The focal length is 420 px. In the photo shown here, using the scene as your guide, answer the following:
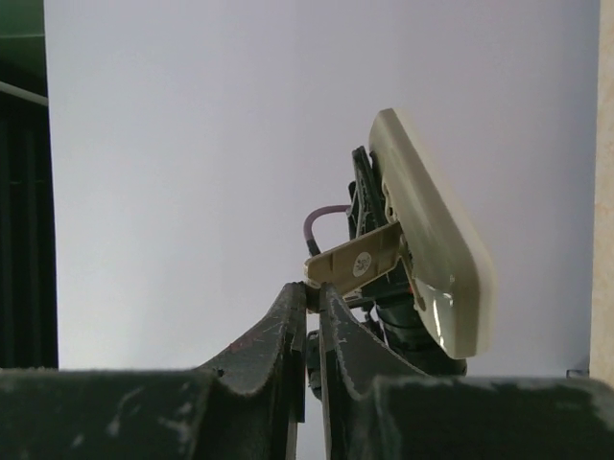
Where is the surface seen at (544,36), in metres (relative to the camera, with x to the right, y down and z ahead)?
(0.373, -0.304, 0.633)

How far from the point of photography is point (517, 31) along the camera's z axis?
639 mm

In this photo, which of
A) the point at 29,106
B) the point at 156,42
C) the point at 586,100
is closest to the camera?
the point at 586,100

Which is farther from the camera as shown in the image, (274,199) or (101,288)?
(101,288)

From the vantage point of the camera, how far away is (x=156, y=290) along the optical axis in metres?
0.765

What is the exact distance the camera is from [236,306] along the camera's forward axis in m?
0.741

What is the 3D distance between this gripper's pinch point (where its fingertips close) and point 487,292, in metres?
0.059

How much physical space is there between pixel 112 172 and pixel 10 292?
61.77 inches

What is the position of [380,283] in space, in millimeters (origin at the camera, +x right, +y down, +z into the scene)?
(44, 32, 245)

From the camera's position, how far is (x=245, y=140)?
722mm

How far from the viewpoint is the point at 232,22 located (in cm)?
71.5

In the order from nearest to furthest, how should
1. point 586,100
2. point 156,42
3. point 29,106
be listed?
point 586,100 < point 156,42 < point 29,106

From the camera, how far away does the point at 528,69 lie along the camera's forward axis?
2.097 feet

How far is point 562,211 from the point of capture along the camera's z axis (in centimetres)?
64.0

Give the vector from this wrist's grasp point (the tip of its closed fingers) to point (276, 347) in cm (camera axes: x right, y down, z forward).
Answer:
(-0.8, 0.3, -6.2)

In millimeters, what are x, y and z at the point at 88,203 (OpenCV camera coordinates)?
(-403, -49, 780)

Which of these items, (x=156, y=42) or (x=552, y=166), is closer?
(x=552, y=166)

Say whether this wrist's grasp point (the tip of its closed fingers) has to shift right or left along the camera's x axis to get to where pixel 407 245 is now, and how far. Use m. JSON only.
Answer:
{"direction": "right", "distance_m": 0.038}

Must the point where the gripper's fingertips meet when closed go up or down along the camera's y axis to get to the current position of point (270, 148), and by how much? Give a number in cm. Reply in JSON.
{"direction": "up", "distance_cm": 16.2}

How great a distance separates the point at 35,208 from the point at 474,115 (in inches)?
82.54

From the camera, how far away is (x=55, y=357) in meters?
2.104

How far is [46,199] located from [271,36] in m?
1.859

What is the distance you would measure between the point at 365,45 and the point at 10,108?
6.149 feet

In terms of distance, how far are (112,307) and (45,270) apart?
1588mm

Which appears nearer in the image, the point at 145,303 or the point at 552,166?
the point at 552,166

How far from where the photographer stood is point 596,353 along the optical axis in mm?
565

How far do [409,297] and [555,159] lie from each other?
0.534 metres
